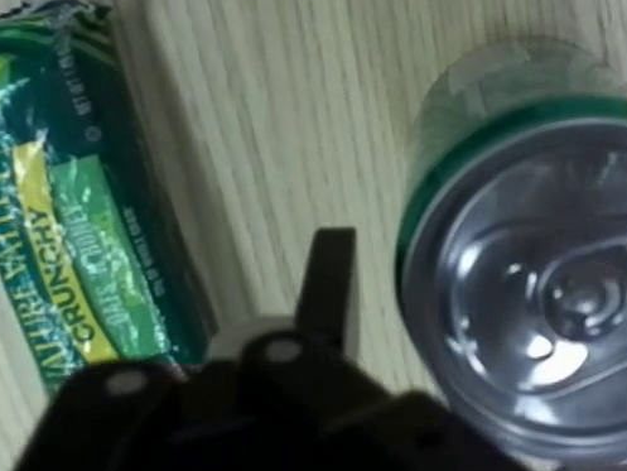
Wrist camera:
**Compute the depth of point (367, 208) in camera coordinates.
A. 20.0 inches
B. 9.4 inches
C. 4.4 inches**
B

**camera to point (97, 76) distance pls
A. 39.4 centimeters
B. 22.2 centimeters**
B

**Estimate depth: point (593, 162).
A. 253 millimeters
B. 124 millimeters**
B

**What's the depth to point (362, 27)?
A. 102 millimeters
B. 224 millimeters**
B

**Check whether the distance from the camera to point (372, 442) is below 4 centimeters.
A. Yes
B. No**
B

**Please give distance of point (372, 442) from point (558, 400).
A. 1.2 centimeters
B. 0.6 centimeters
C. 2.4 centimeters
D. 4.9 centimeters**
D

